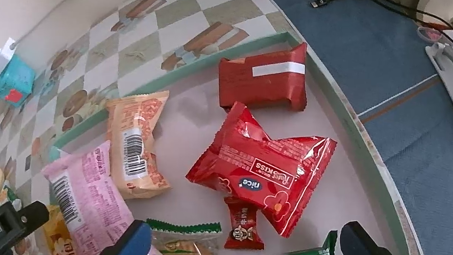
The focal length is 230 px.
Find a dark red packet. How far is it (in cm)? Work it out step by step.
Pixel: (262, 83)
Edge pixels: (218, 77), (305, 77)
Span in the image = 305 − 218 = 87 px
True span ≈ 6.9 cm
Distance from the camera = focal length × true span ÷ span in the image = 230 × 6.9 ÷ 87 = 18.2 cm
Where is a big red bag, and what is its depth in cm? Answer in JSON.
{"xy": [269, 168], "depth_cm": 13.7}
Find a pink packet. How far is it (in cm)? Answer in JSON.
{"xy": [91, 190], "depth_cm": 12.4}
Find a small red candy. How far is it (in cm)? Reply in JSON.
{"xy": [242, 226], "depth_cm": 15.1}
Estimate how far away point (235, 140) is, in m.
0.143
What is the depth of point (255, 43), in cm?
18.9
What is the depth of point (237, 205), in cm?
15.8
